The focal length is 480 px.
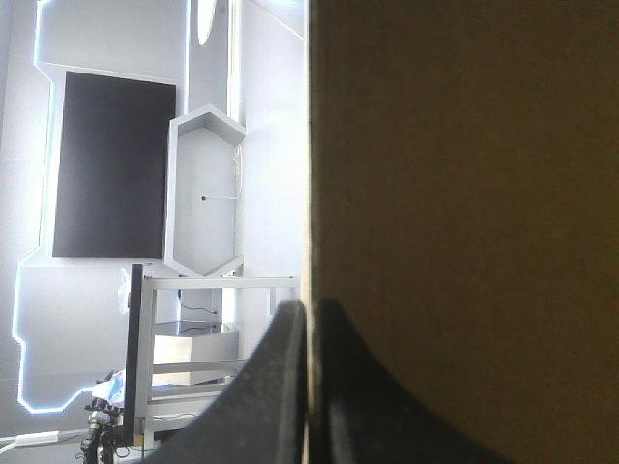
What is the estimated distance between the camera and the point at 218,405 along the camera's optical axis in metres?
0.074

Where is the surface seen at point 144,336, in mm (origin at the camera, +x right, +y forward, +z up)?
(-748, 2239, -600)

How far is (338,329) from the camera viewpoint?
98 millimetres

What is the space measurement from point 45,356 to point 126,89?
2763 mm

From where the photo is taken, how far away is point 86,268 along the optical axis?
4779 mm

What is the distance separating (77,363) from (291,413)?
531.1cm

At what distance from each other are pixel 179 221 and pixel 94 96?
1543 mm

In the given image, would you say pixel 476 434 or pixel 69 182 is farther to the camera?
pixel 69 182

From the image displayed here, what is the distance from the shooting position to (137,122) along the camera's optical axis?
5.052 metres

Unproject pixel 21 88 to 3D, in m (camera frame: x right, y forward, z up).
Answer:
(-2.827, 4.819, 1.196)

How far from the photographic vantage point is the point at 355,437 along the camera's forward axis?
6.3 centimetres

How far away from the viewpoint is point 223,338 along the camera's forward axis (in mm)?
4596

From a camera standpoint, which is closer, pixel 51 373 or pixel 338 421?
pixel 338 421

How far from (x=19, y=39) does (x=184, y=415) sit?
4.279 m

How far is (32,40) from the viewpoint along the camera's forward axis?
487.3 centimetres

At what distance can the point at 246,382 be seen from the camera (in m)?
0.081

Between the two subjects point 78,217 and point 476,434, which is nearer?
point 476,434
